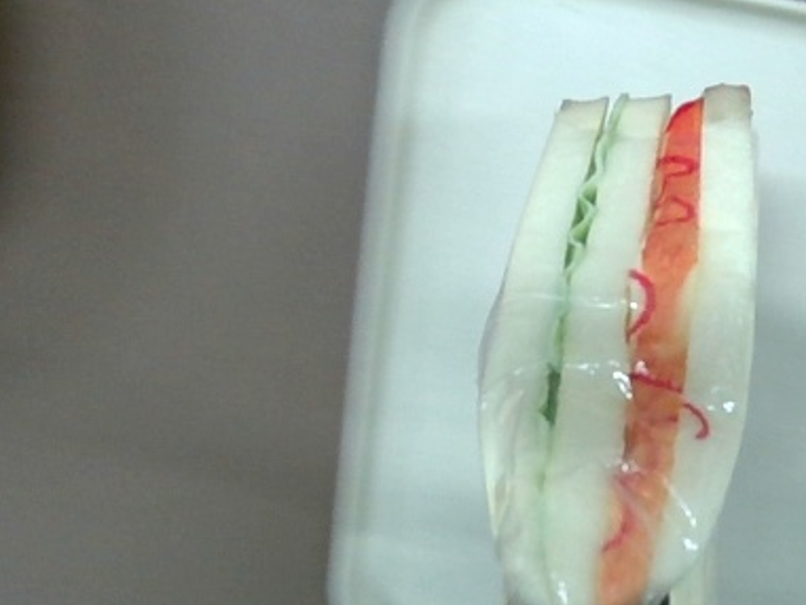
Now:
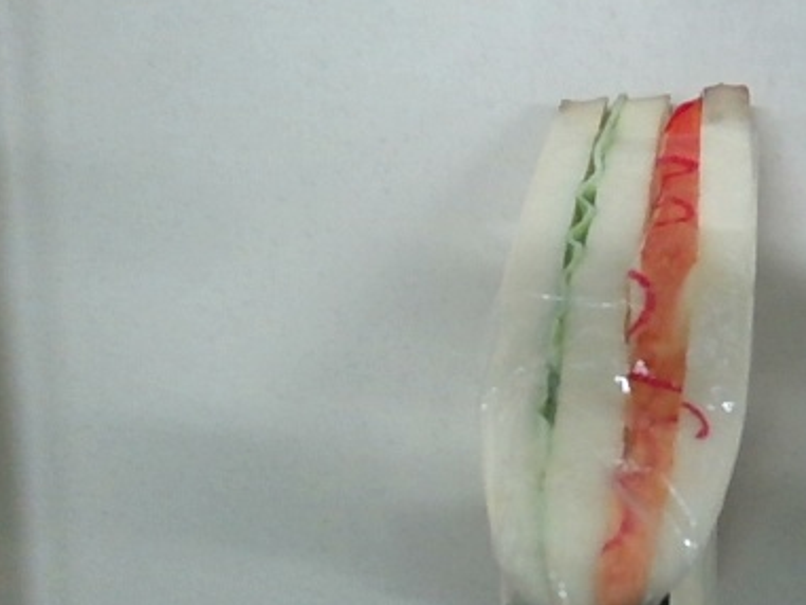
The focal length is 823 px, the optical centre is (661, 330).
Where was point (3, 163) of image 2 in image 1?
[419, 178]
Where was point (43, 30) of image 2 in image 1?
[469, 82]
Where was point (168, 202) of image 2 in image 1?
hidden
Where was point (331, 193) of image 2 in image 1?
hidden
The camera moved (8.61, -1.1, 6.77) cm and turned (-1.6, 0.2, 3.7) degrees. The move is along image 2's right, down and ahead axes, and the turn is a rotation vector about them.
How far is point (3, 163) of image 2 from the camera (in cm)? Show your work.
In image 1: (419, 178)
Lens distortion: small
With the camera's turn undone = (419, 178) rotated by (1.6, -0.2, -3.7) degrees = (404, 170)
Disparity in x = 404 - 3 = 401 px
Pixels from centre = 404 - 661 = -257 px
Depth = (focal length * move right - pixels from centre * move ahead) / disparity = (823 * 8.61 - (-257) * 6.77) / 401 = (7086.03 - (-1739.89)) / 401 = 8825.92 / 401 = 22.0 cm
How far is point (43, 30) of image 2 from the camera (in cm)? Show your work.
In image 1: (469, 82)
Lens distortion: small
With the camera's turn undone = (469, 82) rotated by (1.6, -0.2, -3.7) degrees = (448, 70)
Disparity in x = 448 - 43 = 405 px
Pixels from centre = 448 - 661 = -213 px
Depth = (focal length * move right - pixels from centre * move ahead) / disparity = (823 * 8.61 - (-213) * 6.77) / 405 = (7086.03 - (-1442.01)) / 405 = 8528.04 / 405 = 21.1 cm
